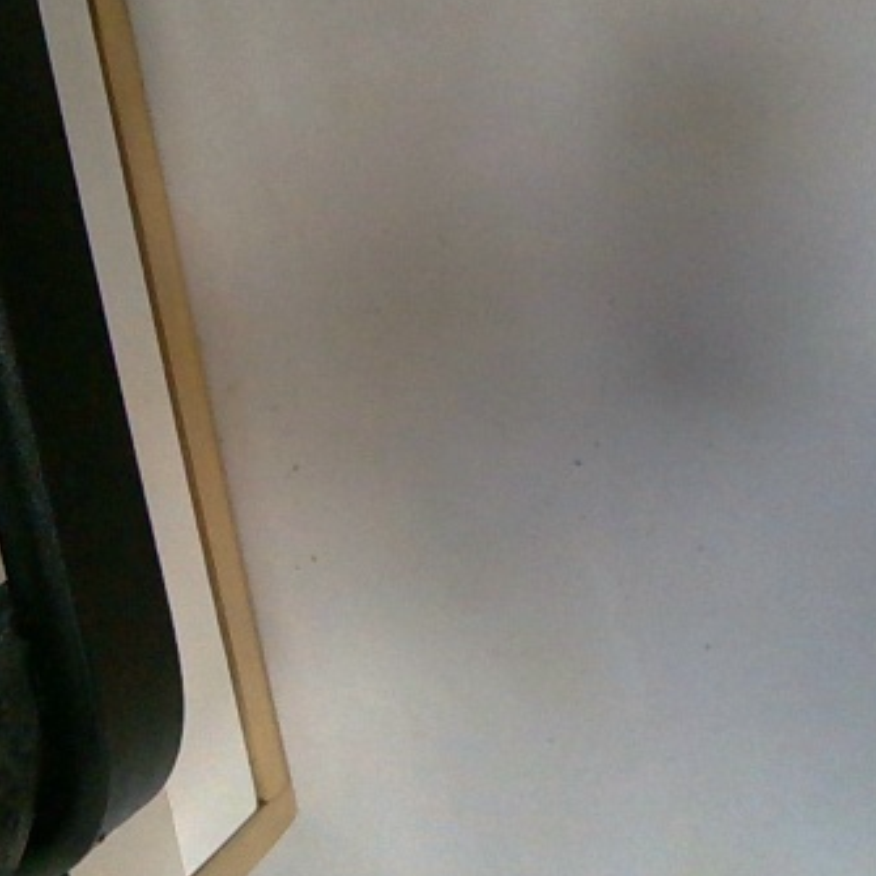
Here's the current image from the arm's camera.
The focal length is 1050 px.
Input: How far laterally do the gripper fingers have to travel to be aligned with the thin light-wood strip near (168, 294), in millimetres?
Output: Close to 78 mm left.
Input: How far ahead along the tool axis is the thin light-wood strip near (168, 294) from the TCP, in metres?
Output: The thin light-wood strip near (168, 294) is 0.193 m ahead.
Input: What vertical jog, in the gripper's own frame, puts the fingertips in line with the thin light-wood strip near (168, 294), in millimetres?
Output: The up/down offset of the thin light-wood strip near (168, 294) from the tool axis, in the gripper's own frame, is 48 mm down.
